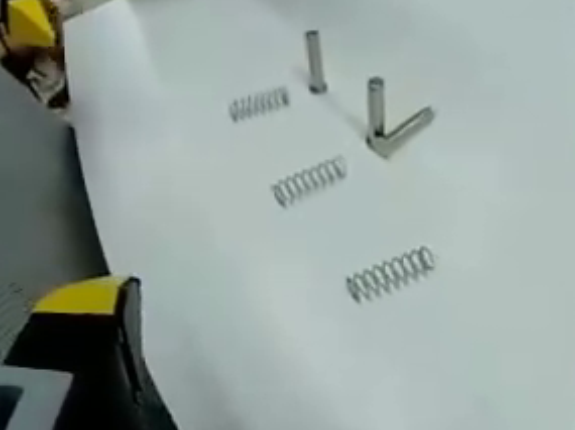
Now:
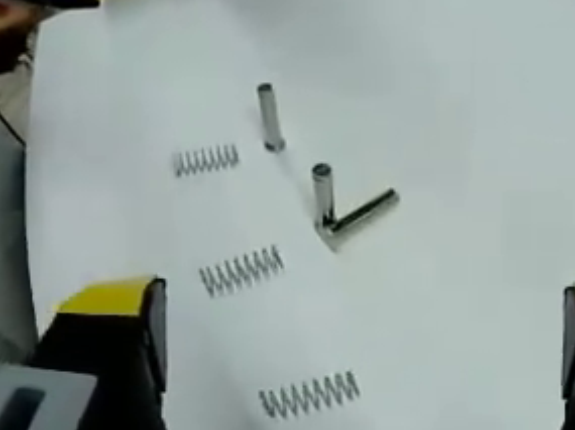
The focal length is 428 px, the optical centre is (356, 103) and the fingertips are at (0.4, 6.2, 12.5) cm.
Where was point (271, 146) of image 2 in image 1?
[315, 89]
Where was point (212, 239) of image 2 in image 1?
[276, 162]
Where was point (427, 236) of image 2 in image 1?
[464, 140]
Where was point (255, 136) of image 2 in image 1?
[300, 83]
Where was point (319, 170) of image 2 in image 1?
[374, 82]
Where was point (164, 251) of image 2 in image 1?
[231, 180]
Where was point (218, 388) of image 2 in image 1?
[297, 286]
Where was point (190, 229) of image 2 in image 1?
[254, 158]
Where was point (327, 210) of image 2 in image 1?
[378, 124]
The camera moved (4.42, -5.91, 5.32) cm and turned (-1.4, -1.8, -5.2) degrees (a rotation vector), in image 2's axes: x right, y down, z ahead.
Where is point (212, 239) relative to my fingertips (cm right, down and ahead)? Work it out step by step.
In image 1: (276, 162)
Lens distortion: too large to triangulate
Depth by eye: about 26.6 cm
Right of the camera: about -9.7 cm
Down from the camera: about 9.1 cm
Offset = (right, down, depth) - fingertips = (-9.7, 9.1, 26.6) - (0.4, 6.2, 12.5) = (-10.1, 2.9, 14.1) cm
If I closed now, would that point be between the fingertips? no
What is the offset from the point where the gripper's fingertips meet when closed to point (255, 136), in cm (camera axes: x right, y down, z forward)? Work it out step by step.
In image 1: (300, 83)
Lens distortion: small
Without the rotation = (300, 83) rotated by (1.4, 1.8, 5.2) degrees = (316, 68)
Disparity in y = 68 - 136 = -68 px
Pixels from centre = 68 - 103 = -35 px
Depth = (focal length * move down - pixels from centre * move ahead) / disparity = (428 * (-5.91) - (-35) * 5.32) / (-68) = (-2529.48 - (-186.2)) / (-68) = -2343.28 / (-68) = 34.5 cm
Right of the camera: about -8.3 cm
Down from the camera: about 2.7 cm
Offset = (right, down, depth) - fingertips = (-8.3, 2.7, 34.5) - (0.4, 6.2, 12.5) = (-8.7, -3.5, 22.0) cm
If I closed now, would that point be between the fingertips? no
